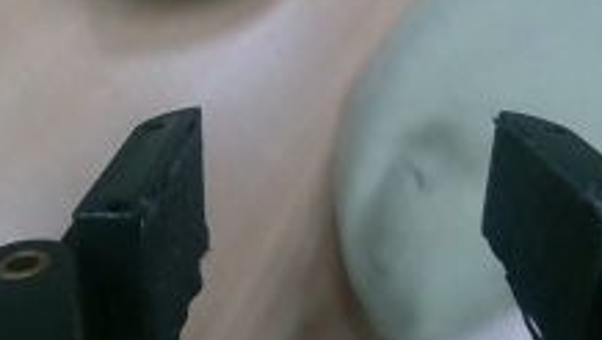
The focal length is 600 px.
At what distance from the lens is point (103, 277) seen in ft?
0.239

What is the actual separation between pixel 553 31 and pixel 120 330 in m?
0.137

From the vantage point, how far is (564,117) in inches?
6.02

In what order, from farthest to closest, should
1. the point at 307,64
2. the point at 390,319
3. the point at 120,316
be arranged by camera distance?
the point at 307,64 > the point at 390,319 > the point at 120,316

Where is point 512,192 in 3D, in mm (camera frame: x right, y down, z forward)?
(33, 3, 95)

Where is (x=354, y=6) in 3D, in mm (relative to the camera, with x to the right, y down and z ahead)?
(15, -46, 167)

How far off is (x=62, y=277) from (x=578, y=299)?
0.063m

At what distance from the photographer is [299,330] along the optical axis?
133mm

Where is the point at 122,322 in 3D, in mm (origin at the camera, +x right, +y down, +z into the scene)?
(-22, 19, 75)

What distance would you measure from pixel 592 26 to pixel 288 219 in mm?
99

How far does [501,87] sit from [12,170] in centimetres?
12.3

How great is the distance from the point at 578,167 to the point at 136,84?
10.8cm

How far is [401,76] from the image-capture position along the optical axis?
0.157m

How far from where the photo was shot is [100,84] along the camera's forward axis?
0.498 ft

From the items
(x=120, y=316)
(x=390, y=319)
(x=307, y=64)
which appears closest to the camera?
(x=120, y=316)

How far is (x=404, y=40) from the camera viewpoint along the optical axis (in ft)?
0.534

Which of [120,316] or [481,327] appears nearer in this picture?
[120,316]

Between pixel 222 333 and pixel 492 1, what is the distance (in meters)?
0.114

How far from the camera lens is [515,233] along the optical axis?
95mm

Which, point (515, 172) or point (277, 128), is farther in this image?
point (277, 128)

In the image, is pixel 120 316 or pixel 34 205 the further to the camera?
pixel 34 205

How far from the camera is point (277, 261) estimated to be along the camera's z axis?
0.139 metres

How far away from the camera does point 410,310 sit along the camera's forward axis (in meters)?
0.135
